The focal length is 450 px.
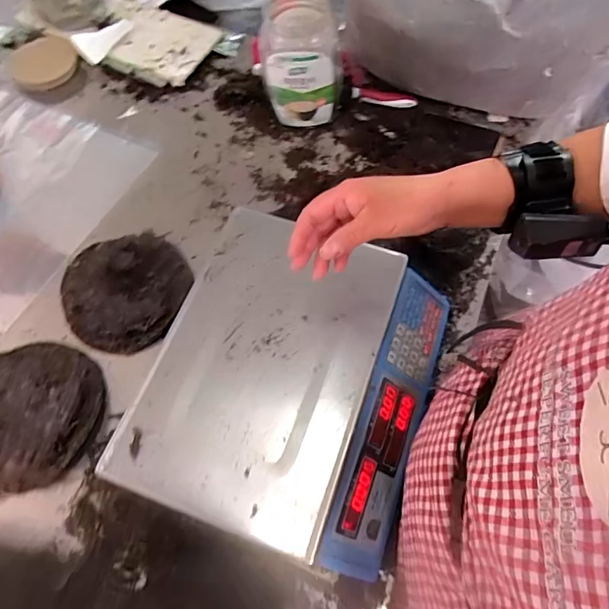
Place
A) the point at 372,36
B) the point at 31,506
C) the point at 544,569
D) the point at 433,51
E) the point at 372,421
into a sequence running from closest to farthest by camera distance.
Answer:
the point at 544,569 → the point at 372,421 → the point at 31,506 → the point at 433,51 → the point at 372,36

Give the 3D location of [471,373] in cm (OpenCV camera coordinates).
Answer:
(14.4, 5.8, 38.6)

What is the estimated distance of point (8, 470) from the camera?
0.636m

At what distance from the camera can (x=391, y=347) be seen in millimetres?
537

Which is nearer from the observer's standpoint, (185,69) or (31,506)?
(31,506)

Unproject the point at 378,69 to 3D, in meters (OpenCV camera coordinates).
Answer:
(0.152, -0.481, 0.877)

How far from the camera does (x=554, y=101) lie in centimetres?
80.9

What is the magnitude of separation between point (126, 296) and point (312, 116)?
0.476m

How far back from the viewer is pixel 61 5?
3.263ft

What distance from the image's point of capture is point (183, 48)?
0.953 meters

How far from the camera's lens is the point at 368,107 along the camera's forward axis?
0.871 meters

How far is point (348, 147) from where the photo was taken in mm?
844

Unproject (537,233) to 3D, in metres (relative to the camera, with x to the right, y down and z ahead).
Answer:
(0.183, -0.056, 0.342)

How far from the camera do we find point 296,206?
800 mm

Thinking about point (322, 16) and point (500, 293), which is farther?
point (500, 293)

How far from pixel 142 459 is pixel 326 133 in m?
0.663

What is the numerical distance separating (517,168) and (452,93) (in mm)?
530

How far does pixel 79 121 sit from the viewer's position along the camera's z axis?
89.0 centimetres

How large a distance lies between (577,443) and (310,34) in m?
0.690

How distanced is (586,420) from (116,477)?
16.36 inches

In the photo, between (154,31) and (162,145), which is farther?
(154,31)

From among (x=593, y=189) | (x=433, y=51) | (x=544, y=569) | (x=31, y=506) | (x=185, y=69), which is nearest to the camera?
(x=544, y=569)

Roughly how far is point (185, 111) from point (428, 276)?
1.964 ft
